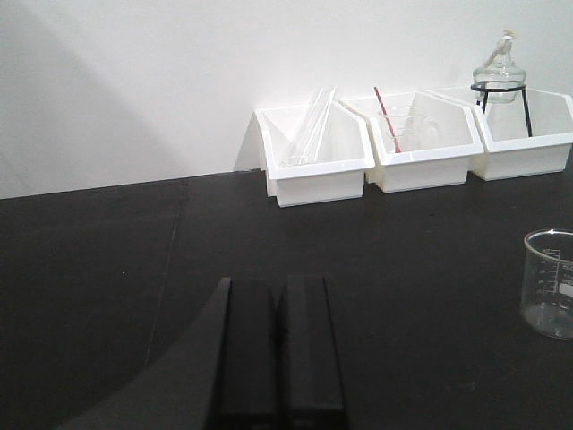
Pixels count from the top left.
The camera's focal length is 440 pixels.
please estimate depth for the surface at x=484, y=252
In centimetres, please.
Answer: 48.9
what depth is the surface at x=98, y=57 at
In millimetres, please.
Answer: 742
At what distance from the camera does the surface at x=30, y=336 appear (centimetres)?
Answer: 41.0
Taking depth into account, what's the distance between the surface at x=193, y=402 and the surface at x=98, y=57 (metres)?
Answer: 0.777
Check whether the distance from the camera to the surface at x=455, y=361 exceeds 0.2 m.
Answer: Yes.
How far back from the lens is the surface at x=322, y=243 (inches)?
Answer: 21.2
